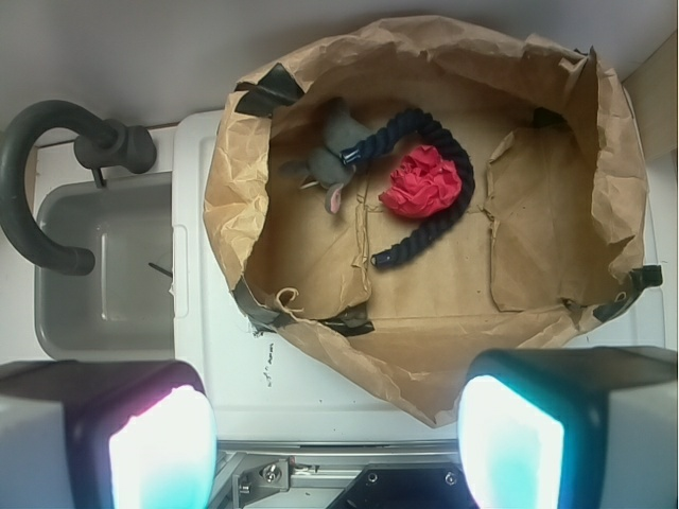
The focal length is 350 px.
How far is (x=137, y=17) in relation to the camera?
0.700ft

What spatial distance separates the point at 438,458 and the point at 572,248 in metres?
0.196

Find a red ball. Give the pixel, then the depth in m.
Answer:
(422, 182), 0.250 m

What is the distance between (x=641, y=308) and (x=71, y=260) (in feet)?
1.497

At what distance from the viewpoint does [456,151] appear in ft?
0.911

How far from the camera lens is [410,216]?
29.2cm

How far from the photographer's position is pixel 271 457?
285 millimetres

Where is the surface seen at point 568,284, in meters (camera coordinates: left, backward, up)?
(-0.191, -0.262, -0.019)

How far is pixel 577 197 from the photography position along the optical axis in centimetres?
26.2

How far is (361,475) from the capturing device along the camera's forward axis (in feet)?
0.880

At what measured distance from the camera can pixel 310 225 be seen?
0.299 meters

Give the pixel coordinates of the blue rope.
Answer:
(451, 158)

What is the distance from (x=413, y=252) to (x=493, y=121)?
13.1cm

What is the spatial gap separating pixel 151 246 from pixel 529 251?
0.381m

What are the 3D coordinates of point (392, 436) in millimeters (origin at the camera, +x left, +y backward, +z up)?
(-56, -278, -143)

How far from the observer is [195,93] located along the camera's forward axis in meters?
0.296

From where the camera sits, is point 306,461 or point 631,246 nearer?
point 631,246

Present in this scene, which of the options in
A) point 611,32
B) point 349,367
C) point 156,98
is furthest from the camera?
point 156,98

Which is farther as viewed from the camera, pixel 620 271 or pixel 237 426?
pixel 237 426
